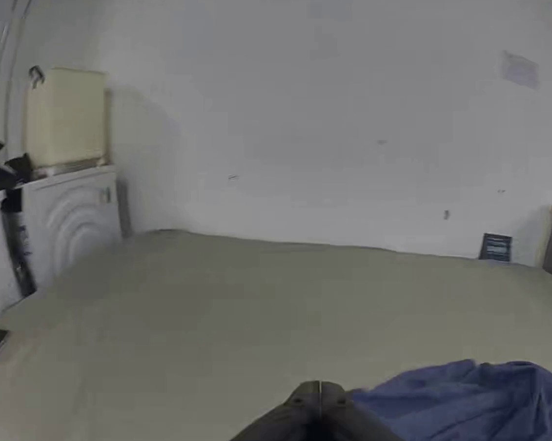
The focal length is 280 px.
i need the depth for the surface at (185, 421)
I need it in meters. 0.32 meters
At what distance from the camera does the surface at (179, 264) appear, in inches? 36 inches
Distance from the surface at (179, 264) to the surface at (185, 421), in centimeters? 64 centimeters
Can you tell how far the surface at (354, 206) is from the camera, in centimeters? 117 centimeters
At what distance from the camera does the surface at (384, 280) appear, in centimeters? 81 centimeters
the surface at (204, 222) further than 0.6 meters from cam yes
